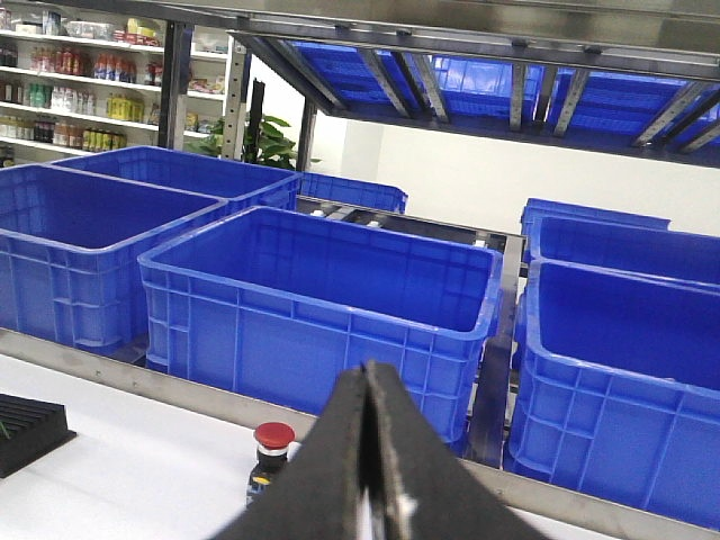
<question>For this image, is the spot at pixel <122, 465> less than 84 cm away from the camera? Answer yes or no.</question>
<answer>yes</answer>
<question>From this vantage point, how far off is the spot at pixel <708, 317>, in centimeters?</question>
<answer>80.0 cm</answer>
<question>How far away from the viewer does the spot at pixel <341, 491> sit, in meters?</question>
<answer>0.071 m</answer>
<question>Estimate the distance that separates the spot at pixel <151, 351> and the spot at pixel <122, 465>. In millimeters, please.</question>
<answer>173 mm</answer>
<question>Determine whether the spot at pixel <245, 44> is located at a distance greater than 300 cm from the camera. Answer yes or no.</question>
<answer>no</answer>
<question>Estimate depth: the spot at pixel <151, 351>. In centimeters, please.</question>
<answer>72.0 cm</answer>
